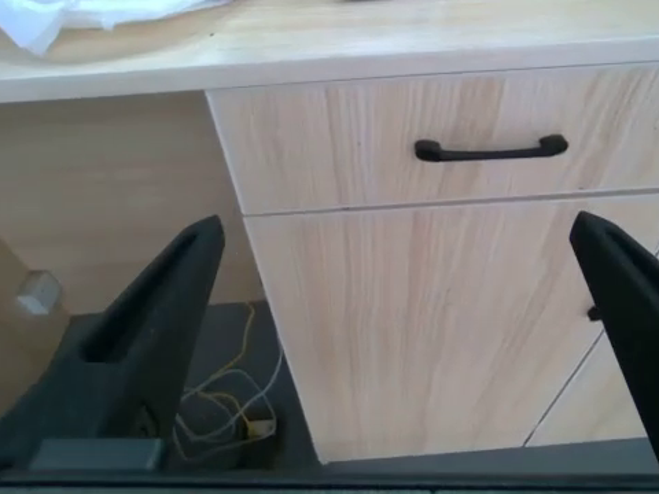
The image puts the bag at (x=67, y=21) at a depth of 32.3 centimeters.
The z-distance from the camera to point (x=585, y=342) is 72.5 centimeters.
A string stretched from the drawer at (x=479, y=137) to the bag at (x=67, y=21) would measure 32.0 centimeters.
